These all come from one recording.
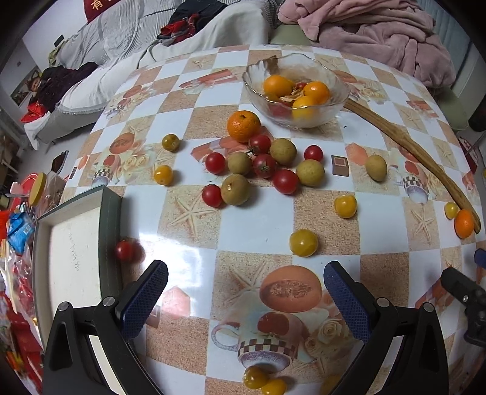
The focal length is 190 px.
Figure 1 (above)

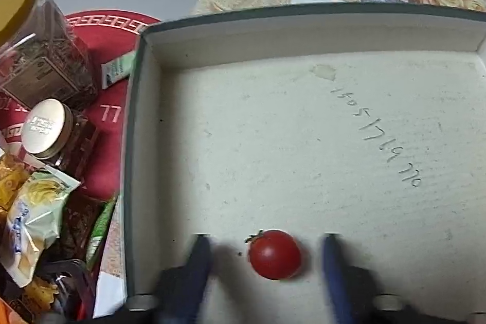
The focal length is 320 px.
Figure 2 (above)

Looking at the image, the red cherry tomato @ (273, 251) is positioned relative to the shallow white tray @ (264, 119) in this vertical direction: down.
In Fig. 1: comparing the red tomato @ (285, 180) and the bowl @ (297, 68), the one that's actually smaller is the red tomato.
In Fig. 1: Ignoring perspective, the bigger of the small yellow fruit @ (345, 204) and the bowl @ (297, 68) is the bowl.
